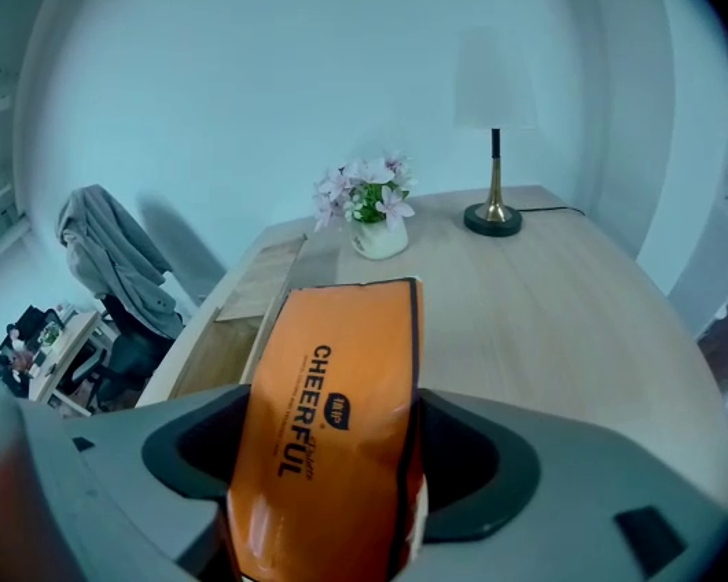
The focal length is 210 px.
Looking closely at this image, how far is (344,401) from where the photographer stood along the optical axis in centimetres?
8.2

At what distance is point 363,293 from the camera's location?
0.110 metres

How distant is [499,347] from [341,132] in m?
0.619

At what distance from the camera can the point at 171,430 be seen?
3.7 centimetres

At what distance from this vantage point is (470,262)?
0.348m

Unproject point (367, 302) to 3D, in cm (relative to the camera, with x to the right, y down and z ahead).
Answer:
(0.2, 0.6, 10.7)

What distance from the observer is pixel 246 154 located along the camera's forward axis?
0.529 metres

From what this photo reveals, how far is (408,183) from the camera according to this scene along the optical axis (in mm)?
320

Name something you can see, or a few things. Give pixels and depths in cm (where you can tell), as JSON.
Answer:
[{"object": "tissue pack", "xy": [334, 405], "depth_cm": 8.1}, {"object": "container", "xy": [238, 338]}]

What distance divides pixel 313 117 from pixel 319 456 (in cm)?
69.1

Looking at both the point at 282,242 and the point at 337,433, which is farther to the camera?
the point at 282,242

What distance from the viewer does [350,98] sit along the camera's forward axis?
0.430 meters

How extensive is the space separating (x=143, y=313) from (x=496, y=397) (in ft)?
3.656

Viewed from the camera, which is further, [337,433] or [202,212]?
[202,212]

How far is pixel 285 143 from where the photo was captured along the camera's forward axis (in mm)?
514

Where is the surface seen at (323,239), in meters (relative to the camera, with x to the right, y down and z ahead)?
(-0.104, -0.134, 0.520)

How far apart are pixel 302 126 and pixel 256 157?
184mm

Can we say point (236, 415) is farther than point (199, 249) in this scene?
No
